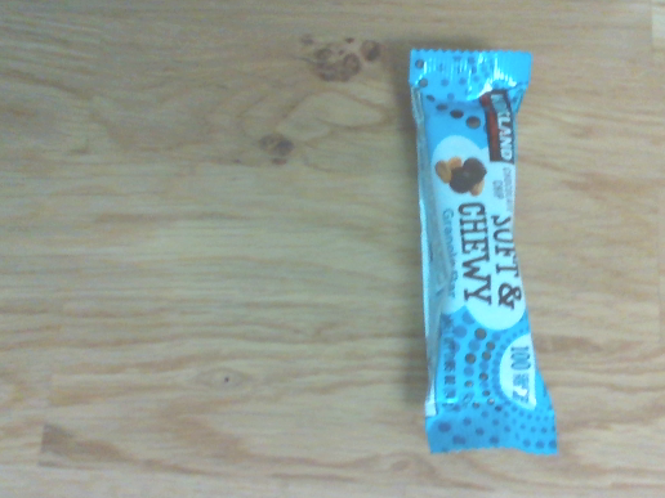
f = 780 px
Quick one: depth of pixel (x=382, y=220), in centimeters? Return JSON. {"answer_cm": 26.6}
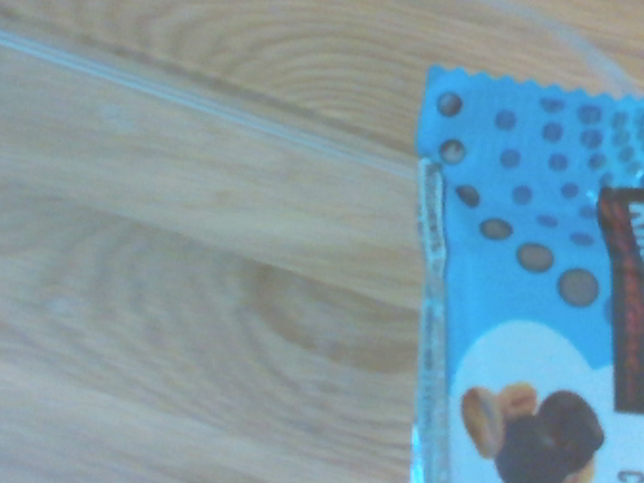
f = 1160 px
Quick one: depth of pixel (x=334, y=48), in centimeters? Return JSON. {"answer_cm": 35.9}
